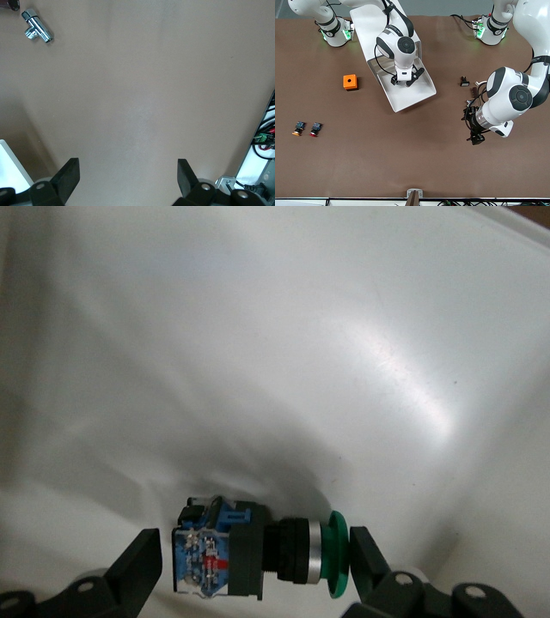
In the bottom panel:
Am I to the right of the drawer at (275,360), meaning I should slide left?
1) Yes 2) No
2) No
